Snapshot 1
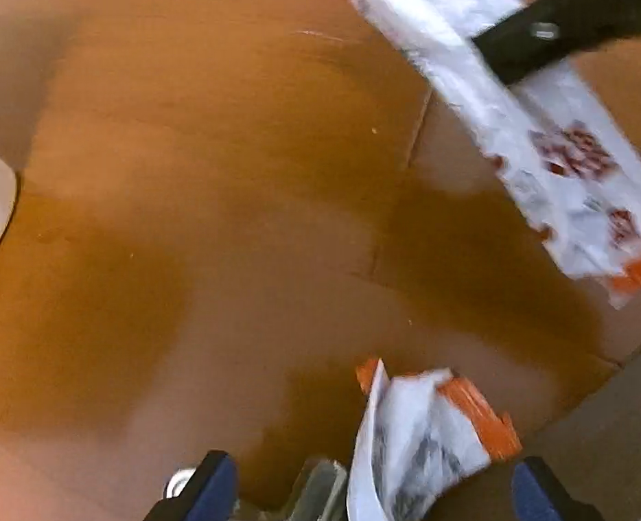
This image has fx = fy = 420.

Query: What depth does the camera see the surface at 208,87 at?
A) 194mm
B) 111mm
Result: A) 194mm
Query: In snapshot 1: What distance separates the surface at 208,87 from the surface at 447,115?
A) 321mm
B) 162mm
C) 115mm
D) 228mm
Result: C) 115mm
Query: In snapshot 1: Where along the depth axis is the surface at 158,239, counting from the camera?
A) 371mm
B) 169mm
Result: B) 169mm
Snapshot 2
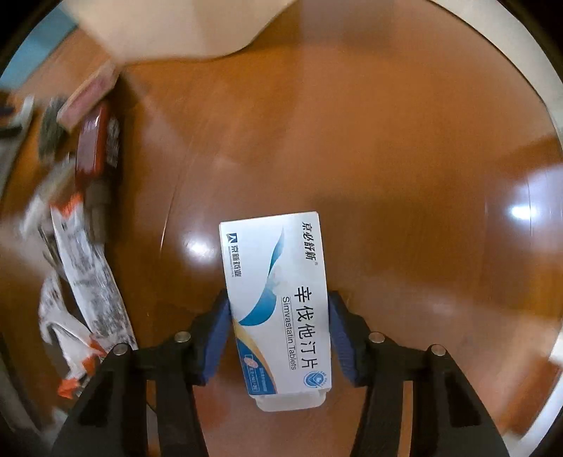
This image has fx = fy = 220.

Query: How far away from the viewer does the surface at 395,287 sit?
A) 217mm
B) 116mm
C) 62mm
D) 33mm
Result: B) 116mm
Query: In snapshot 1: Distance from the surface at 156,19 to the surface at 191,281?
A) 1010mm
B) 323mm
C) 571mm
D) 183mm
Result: D) 183mm
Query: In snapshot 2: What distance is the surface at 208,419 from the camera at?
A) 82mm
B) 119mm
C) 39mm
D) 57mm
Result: B) 119mm
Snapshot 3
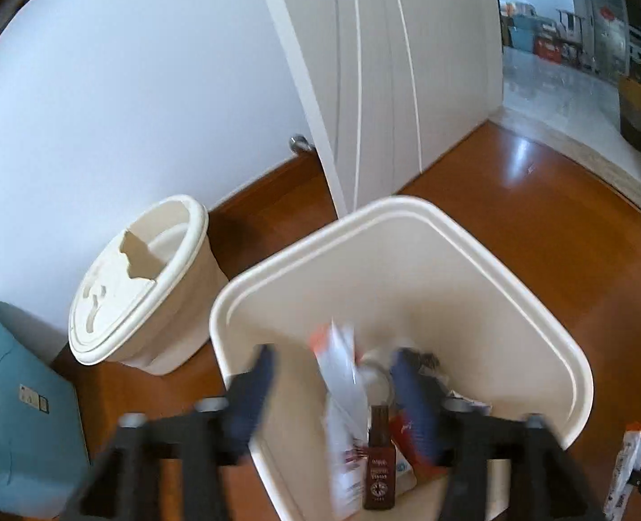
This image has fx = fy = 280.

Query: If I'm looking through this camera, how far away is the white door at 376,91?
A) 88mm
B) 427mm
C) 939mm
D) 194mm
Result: B) 427mm
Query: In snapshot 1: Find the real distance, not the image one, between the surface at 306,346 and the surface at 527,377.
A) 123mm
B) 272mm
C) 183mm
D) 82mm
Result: D) 82mm
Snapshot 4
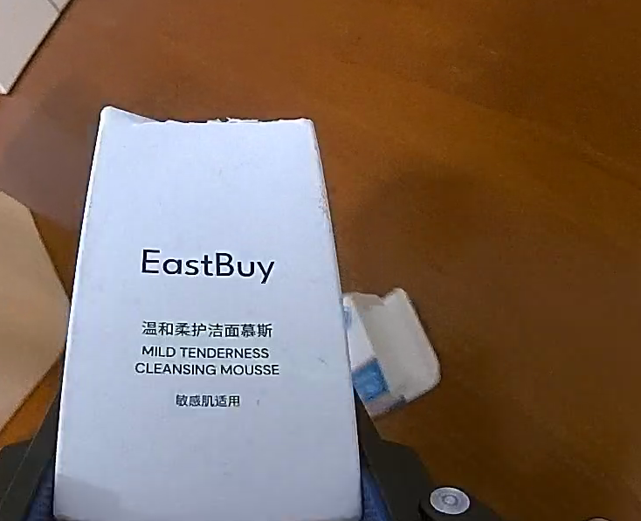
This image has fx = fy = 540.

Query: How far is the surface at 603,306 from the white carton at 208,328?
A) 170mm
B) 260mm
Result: A) 170mm
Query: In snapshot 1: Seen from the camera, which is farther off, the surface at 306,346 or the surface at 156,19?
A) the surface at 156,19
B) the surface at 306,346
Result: A) the surface at 156,19
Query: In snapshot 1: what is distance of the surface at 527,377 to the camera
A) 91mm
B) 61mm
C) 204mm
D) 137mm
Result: D) 137mm
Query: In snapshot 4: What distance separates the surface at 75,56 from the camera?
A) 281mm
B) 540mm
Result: B) 540mm
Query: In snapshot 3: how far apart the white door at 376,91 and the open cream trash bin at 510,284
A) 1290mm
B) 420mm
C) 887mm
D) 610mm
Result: B) 420mm
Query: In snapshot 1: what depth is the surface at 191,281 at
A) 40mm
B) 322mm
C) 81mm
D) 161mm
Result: D) 161mm
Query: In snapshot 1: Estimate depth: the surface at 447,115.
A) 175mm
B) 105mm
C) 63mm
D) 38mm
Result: A) 175mm
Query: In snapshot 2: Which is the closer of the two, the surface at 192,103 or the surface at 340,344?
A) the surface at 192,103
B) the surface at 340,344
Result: B) the surface at 340,344
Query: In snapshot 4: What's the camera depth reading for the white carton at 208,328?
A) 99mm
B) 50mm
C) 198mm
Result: A) 99mm
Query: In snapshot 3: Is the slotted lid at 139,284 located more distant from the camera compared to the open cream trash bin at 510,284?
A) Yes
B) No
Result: A) Yes
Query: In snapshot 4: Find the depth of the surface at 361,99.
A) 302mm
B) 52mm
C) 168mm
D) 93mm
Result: A) 302mm
